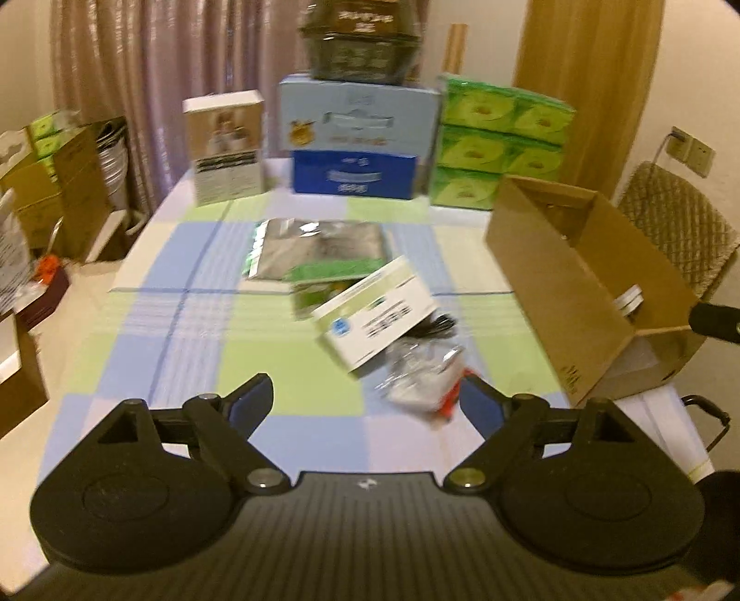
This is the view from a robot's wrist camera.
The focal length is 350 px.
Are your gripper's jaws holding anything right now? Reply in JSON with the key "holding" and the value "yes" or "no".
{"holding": "no"}
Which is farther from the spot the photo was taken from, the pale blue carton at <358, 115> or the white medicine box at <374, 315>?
The pale blue carton
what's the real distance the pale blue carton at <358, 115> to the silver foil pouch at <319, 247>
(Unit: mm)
Approx. 260 millimetres
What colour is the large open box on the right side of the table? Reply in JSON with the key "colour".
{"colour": "brown"}
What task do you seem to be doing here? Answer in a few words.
Possibly packing or sorting packaged items
